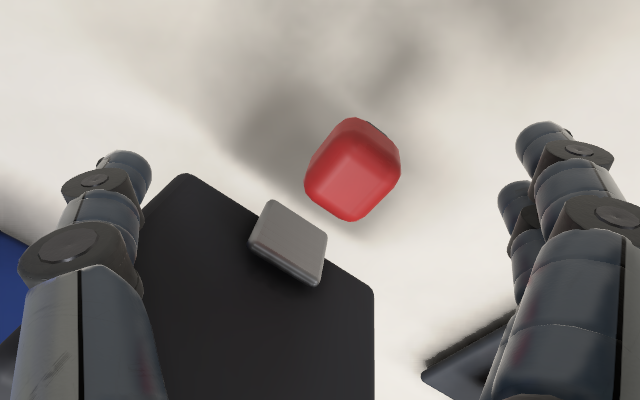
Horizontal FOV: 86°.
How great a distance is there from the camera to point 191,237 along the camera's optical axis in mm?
158

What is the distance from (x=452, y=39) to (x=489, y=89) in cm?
3.9

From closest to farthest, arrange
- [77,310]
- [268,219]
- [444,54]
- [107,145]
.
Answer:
[77,310], [268,219], [444,54], [107,145]

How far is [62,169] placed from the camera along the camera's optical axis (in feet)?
0.94

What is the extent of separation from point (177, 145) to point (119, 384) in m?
0.23

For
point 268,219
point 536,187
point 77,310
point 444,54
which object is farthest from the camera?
point 444,54

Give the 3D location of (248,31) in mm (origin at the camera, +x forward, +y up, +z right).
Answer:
(211, 104, -44)

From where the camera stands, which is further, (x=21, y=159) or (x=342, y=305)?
(x=21, y=159)

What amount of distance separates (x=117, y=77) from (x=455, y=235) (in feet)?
0.90

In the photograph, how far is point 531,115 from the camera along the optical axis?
21.5 centimetres

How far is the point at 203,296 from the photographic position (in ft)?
0.46

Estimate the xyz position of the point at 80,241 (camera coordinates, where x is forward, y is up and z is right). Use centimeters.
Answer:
(7.9, -1.0, -5.5)

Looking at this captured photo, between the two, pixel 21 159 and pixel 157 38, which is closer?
pixel 157 38

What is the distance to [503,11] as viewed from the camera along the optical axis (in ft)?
0.62

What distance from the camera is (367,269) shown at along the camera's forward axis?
30.0cm

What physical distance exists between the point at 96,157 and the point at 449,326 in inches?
13.52

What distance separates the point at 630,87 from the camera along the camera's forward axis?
20.0 centimetres

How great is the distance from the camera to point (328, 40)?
0.21 meters

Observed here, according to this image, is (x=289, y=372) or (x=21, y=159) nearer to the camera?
(x=289, y=372)

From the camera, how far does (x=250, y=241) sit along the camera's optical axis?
161 millimetres

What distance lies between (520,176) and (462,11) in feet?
0.38

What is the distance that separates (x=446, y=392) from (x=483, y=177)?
236 mm

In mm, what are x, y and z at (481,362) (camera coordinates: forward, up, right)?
(314, -150, 149)
